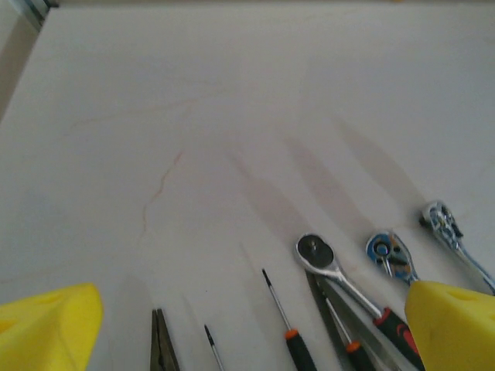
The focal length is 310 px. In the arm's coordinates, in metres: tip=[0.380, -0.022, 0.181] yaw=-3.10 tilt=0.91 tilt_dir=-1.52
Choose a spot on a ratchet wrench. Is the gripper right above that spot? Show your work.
Ratchet wrench: at (315, 254)
Going straight down, the gripper lands at: (255, 320)
Offset right in the picture ≈ 0.049 m
Offset up in the picture ≈ 0.047 m
Picture right, in the arm's axes = (cos(yaw), sin(yaw)) = (cos(-3.10), sin(-3.10)) = (-0.999, -0.042)
Picture up, in the arm's axes = (-sin(yaw), cos(yaw)) = (0.042, -0.999)
Move = offset right * picture right + offset up * picture up = 0.049 * (-0.999, -0.042) + 0.047 * (0.042, -0.999) = (-0.047, -0.049) m
Target = tip + move = (0.380, -0.022) + (-0.047, -0.049) = (0.333, -0.071) m
Length of the move = sqrt((-0.047)^2 + (-0.049)^2) = 0.068 m
Lined up (within 0.02 m)? 0.068 >= 0.02, so no
